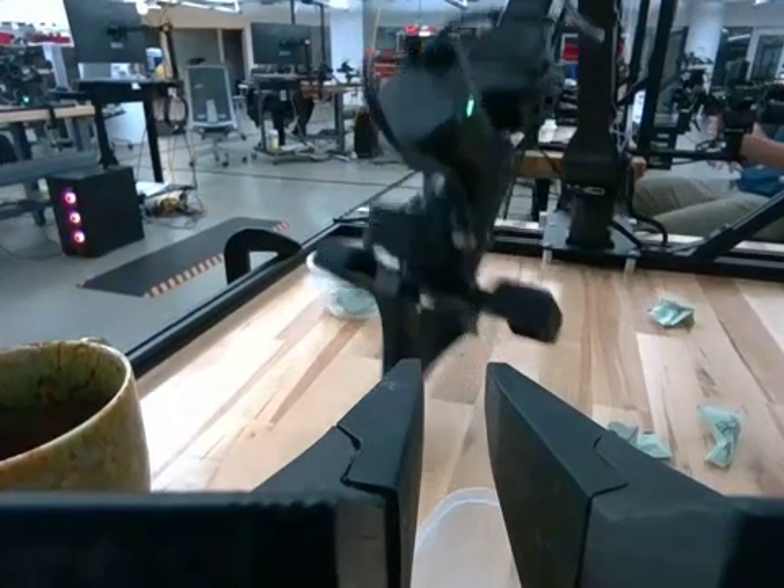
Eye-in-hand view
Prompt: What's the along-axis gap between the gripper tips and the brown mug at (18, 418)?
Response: ~12.0 centimeters.

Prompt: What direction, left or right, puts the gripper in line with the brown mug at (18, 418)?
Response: Left.

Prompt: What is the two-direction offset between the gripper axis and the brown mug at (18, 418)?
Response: 20.1 centimeters to the left / 8.6 centimeters down.

